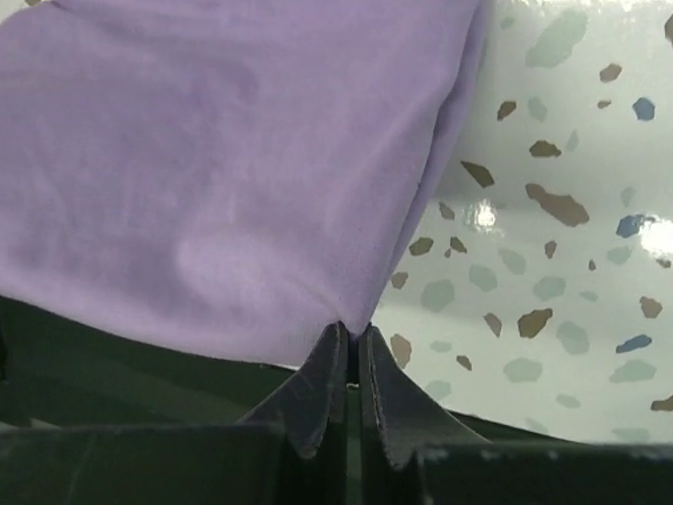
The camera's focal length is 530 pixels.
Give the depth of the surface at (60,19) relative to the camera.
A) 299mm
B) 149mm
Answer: A
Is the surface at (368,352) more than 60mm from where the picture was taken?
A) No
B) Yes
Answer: B
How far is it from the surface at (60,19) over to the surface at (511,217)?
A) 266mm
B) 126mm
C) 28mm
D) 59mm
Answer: A
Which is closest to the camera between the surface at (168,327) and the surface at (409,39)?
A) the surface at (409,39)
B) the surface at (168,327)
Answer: B
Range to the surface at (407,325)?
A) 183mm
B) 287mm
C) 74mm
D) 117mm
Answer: B
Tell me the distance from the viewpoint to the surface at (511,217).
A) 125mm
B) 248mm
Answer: B
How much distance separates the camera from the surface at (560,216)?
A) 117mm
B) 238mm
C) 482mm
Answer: B
